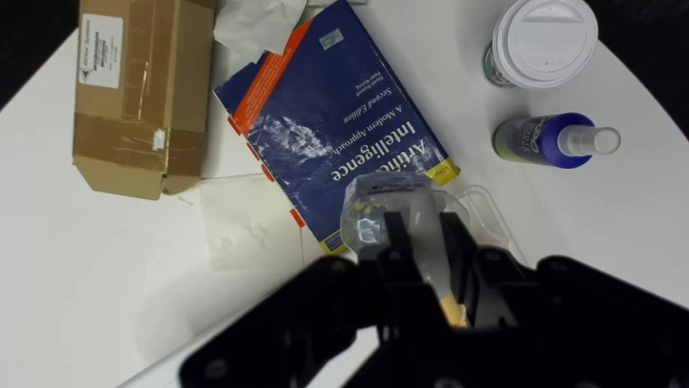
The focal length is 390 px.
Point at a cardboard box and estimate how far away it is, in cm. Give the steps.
Location: (144, 36)
Endpoints: (76, 94), (206, 100)
Span in the image = sqrt((206 - 76)^2 + (100 - 94)^2) = 130 px
Real span ≈ 14.1 cm
Distance from the camera = focal length * real span / span in the image = 390 * 14.1 / 130 = 42.3 cm
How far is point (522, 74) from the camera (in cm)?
37.0
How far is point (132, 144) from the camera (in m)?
0.445
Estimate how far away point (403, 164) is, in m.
0.456
